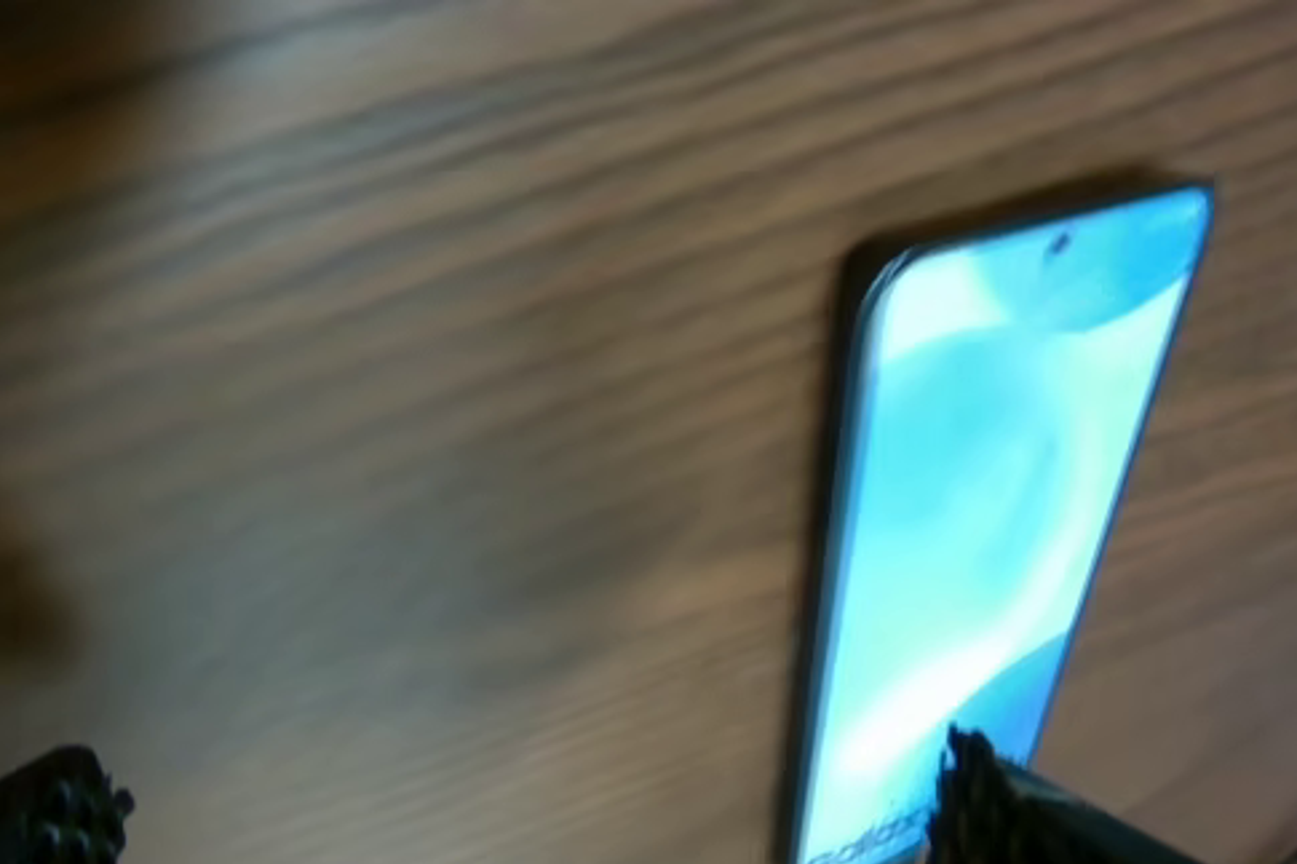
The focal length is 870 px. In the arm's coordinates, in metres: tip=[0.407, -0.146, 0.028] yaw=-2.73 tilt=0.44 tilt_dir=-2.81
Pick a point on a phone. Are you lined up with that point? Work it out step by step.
Phone: pixel (1014, 319)
Spot straight below the gripper: (417, 610)
Gap right in the picture ≈ 0.098 m
Gap up in the picture ≈ 0.034 m
Picture right, in the arm's axes = (cos(yaw), sin(yaw)) = (cos(-2.73), sin(-2.73)) = (-0.916, -0.400)
Picture up, in the arm's axes = (-sin(yaw), cos(yaw)) = (0.400, -0.916)
Move = gap right × picture right + gap up × picture up = 0.098 × (-0.916, -0.400) + 0.034 × (0.400, -0.916) = (-0.076, -0.070) m
Target = tip + move = (0.407, -0.146) + (-0.076, -0.070) = (0.331, -0.216) m
Length of the move = √((-0.076)² + (-0.070)²) = 0.103 m
Lined up (within 0.02 m)? 0.103 ≥ 0.02, so no
